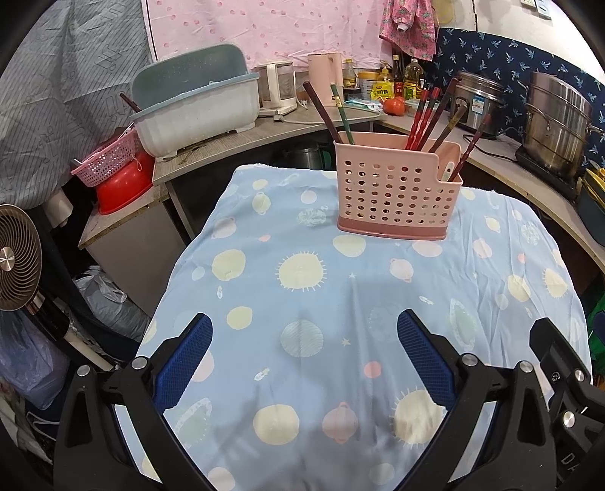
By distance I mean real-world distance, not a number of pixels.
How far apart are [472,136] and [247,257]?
0.912m

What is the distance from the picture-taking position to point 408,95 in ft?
2.906

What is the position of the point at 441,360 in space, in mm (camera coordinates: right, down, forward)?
(46, 39, 61)

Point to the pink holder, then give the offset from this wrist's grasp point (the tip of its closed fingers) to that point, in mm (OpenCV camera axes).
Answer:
(397,196), offset (131, -102, 170)

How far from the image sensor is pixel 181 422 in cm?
17.1

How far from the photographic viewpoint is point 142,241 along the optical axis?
0.600 meters

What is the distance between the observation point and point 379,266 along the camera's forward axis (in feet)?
1.015

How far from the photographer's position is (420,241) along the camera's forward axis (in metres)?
0.329

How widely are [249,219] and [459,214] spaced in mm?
389

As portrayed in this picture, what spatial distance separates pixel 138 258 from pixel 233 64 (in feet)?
2.408

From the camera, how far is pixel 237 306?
0.925ft

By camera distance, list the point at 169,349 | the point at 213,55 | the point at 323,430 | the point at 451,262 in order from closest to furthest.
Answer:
the point at 169,349
the point at 323,430
the point at 451,262
the point at 213,55

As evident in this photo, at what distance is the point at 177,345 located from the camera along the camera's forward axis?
0.235ft

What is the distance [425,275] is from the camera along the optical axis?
0.938ft

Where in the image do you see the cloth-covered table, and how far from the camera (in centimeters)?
(303,287), 29.7 centimeters

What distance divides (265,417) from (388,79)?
1221 mm

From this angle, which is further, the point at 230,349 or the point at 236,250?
the point at 236,250

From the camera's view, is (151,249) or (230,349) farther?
(151,249)

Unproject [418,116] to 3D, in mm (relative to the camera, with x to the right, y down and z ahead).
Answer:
(165, -184, 266)
